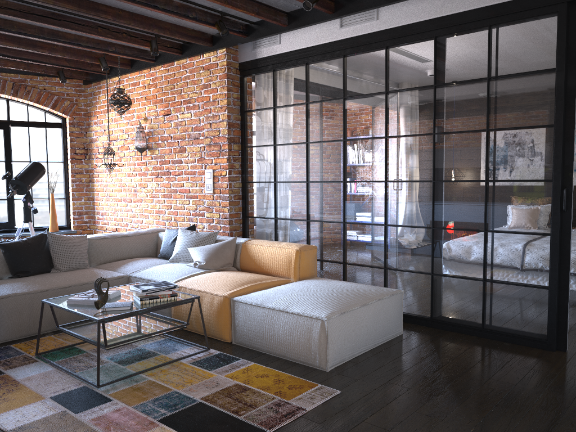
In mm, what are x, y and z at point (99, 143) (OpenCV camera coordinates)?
(-2618, -1048, 6920)

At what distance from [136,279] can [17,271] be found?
1.00 m

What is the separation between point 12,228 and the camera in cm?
689

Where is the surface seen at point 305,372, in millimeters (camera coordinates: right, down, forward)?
(108, 966, 3153)

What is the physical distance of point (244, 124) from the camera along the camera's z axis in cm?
532

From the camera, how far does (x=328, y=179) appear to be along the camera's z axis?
466 cm

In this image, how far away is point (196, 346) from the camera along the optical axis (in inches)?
143

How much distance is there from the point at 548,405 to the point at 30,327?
361 centimetres

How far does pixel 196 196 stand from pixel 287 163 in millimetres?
1241

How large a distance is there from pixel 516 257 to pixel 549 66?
134 cm

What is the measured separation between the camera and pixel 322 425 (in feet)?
8.08

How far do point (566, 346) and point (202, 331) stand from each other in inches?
104

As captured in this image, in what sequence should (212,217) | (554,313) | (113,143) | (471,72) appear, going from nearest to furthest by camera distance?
(554,313) < (471,72) < (212,217) < (113,143)

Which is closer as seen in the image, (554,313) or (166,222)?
(554,313)

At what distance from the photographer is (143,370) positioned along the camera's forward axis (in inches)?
122

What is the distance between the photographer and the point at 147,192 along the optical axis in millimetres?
6247

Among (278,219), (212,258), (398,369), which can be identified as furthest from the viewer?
(278,219)

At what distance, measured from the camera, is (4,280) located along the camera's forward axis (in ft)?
13.8

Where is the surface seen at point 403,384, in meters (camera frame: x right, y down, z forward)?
(0.68, 0.98, 2.95)

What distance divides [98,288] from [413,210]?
249 cm

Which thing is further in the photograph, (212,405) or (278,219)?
(278,219)

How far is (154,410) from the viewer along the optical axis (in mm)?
2617

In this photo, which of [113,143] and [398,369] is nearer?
[398,369]
